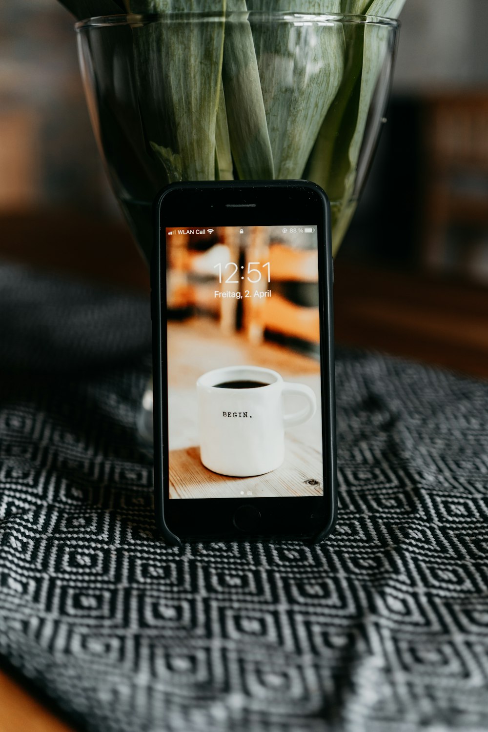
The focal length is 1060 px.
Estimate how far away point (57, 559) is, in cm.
39.1
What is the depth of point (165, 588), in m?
0.374
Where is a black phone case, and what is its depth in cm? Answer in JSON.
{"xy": [323, 353], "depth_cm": 42.1}
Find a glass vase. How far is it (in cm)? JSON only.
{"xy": [236, 105], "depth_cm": 42.9}
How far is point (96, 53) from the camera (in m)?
0.446
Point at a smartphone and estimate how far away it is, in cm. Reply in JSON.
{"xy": [242, 362], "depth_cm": 42.5}
